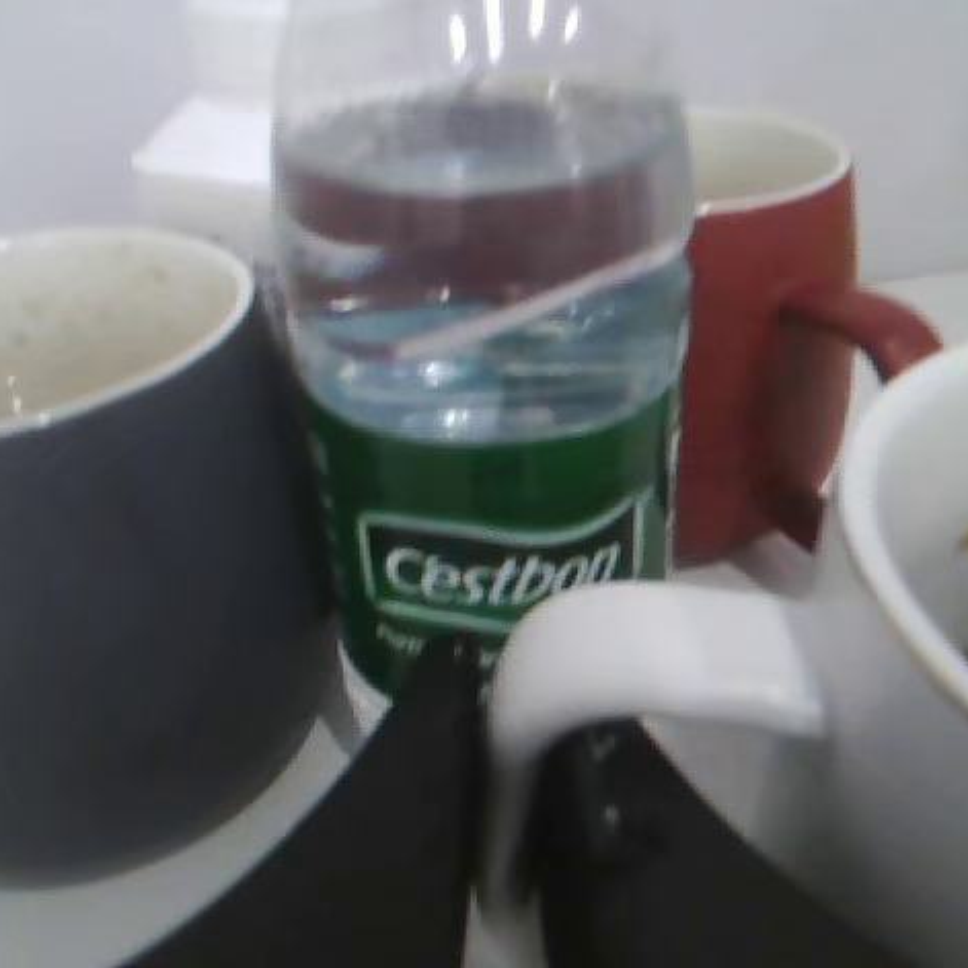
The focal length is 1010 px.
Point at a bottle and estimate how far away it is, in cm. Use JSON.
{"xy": [486, 171], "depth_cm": 12.1}
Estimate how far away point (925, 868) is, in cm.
7.7
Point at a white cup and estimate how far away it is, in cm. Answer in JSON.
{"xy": [938, 814], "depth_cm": 7.4}
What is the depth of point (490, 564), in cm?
14.0
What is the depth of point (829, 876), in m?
0.093
